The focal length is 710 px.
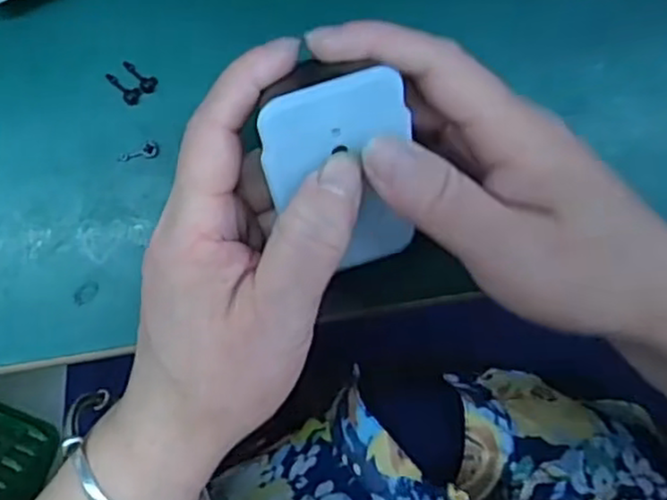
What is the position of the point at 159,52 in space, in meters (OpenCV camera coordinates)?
(-0.074, -0.085, 0.288)

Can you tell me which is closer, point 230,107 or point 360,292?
point 230,107

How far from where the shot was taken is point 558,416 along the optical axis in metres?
0.345

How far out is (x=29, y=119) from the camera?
27.9 cm

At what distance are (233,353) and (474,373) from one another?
0.173 meters

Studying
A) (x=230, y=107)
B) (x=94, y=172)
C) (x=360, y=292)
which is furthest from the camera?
(x=360, y=292)

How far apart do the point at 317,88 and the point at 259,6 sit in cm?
10.9

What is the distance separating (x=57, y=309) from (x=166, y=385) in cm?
8.8

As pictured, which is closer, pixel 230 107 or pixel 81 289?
pixel 230 107

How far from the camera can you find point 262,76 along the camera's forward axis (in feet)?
0.719

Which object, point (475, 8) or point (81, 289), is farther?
point (475, 8)

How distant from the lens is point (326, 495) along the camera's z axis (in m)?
0.314

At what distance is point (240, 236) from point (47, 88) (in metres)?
0.121

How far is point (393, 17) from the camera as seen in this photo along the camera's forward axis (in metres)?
0.313

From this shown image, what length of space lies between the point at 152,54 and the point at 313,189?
120 mm

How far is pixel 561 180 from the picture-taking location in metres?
0.220

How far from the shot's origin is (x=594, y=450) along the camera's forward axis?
0.334 m

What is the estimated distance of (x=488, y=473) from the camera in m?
0.313

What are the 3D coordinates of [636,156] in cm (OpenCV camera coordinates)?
(12.1, -4.1, 32.6)

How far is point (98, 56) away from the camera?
0.285m

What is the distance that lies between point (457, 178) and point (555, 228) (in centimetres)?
3.0

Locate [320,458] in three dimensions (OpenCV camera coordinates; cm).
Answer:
(-0.9, 8.9, 32.5)

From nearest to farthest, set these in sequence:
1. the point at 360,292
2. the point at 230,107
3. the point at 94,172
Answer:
1. the point at 230,107
2. the point at 94,172
3. the point at 360,292
